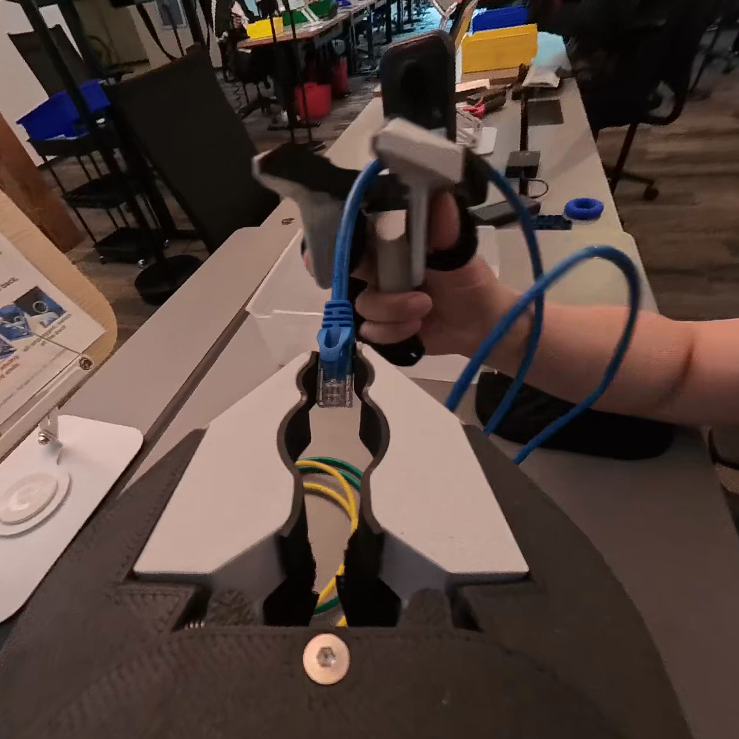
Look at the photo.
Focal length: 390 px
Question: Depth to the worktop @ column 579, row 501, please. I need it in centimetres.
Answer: ~37.4 centimetres

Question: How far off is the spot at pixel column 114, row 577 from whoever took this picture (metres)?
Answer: ~0.059 metres

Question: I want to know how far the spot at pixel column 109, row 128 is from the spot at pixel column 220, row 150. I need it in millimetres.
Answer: ~1469 millimetres

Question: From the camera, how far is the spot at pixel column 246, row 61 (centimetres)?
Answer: ~383.3 centimetres

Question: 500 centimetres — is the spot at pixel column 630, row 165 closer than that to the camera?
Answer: Yep

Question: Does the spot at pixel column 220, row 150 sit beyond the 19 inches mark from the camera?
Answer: Yep

